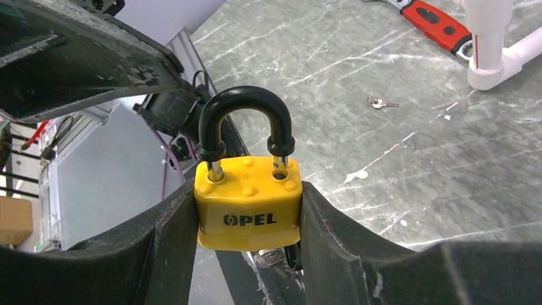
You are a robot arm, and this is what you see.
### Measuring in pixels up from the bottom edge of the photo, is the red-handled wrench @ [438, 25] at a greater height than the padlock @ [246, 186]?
yes

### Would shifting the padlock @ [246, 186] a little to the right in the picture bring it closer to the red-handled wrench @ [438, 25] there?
yes

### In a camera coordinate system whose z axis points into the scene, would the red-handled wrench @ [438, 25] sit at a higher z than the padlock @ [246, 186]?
yes

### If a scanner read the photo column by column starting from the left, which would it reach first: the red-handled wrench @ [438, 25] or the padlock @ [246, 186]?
the padlock

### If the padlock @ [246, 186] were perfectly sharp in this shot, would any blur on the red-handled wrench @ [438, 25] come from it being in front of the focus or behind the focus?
behind the focus

